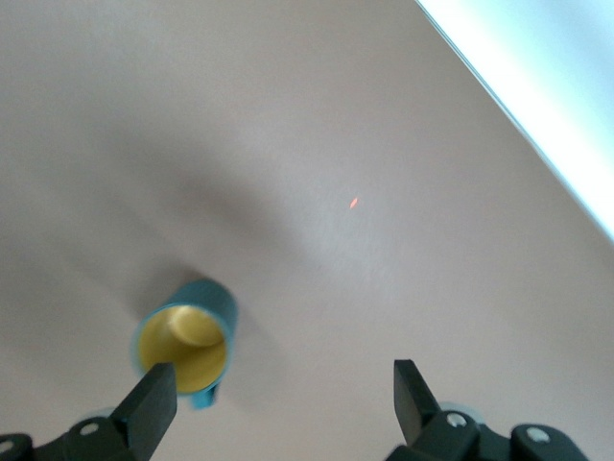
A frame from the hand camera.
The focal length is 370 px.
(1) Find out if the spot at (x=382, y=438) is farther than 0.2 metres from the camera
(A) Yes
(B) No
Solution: A
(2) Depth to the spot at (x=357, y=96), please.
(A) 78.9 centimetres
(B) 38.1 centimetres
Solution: B
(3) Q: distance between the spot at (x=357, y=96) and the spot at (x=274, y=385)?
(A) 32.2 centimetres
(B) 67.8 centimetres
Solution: A
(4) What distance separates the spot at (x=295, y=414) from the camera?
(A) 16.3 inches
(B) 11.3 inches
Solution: A
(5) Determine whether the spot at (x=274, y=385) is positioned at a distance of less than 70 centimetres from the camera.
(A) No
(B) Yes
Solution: B
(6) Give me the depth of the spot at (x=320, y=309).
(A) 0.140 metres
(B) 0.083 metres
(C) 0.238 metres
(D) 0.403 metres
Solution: D
